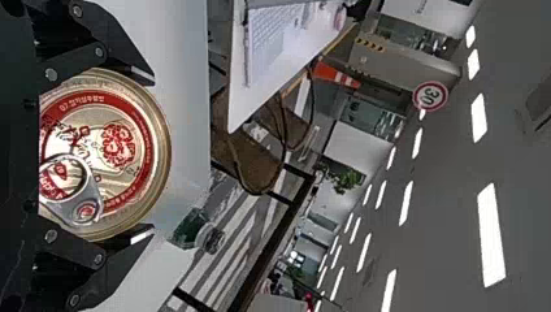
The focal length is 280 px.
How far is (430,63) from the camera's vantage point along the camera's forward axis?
22.363ft

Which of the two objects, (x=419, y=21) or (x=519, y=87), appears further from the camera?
(x=419, y=21)

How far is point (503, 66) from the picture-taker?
4507 mm

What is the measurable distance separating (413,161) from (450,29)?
14.706 feet

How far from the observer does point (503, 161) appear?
3226 mm

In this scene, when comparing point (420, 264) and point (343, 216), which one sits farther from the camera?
point (343, 216)

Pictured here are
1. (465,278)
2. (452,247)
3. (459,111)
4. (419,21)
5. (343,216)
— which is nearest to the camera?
(465,278)

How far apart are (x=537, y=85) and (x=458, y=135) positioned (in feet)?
5.905

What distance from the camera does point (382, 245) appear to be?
6.373 metres

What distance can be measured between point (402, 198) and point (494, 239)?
4.203 m

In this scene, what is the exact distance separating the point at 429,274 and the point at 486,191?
4.319 ft

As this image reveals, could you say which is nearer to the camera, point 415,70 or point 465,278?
point 465,278

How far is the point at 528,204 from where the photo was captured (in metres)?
2.517

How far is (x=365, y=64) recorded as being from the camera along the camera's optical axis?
24.453 ft

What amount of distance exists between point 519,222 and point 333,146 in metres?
9.179

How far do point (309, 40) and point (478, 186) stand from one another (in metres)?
3.459

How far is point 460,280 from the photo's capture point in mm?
2973

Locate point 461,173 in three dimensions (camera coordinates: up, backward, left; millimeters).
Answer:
(-279, -4186, -2792)

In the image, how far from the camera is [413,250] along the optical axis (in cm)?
459.3

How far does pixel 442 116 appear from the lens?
21.669 ft

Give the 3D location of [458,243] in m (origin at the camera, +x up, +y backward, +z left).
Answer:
(-1.076, -3.372, -2.204)

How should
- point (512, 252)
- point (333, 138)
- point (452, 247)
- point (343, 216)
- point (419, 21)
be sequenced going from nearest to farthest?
point (512, 252), point (452, 247), point (419, 21), point (343, 216), point (333, 138)

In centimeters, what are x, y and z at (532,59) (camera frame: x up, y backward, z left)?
(129.1, -375.2, -344.7)
